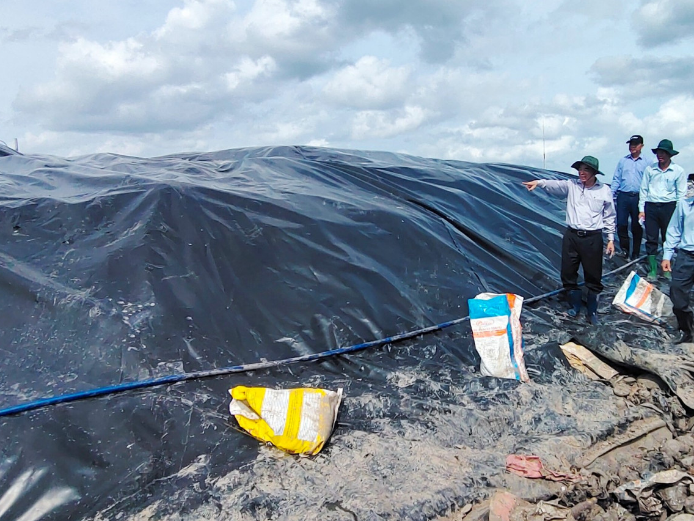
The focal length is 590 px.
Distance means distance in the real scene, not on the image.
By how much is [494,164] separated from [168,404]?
9.83 metres

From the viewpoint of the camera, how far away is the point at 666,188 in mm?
6348

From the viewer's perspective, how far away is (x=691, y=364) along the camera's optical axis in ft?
15.6

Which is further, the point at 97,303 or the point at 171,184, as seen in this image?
the point at 171,184

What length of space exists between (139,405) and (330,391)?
46.4 inches

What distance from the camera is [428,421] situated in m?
4.11

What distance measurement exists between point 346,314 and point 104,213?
7.58 ft

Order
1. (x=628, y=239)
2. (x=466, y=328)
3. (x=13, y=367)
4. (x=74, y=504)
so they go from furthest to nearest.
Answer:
(x=628, y=239)
(x=466, y=328)
(x=13, y=367)
(x=74, y=504)

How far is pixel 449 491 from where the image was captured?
3.46 m

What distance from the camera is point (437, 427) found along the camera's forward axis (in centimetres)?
406

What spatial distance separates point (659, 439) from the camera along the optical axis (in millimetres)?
3969

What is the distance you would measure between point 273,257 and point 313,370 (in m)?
1.29

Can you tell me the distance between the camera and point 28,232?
5.37 meters

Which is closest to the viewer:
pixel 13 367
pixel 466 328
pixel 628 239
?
pixel 13 367

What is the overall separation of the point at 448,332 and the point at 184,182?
3.00 metres

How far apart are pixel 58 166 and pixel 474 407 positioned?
637 cm

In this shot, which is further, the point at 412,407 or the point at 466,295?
the point at 466,295

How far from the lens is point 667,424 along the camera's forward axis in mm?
4098

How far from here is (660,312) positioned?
5.77 metres

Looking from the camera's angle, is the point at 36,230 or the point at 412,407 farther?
the point at 36,230

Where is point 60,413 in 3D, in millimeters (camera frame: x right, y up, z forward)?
(-1664, -916, 3772)

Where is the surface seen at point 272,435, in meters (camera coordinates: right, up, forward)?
(-0.45, -1.09, 3.75)

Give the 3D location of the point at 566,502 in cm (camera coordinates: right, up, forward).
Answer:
(131, -146, 335)
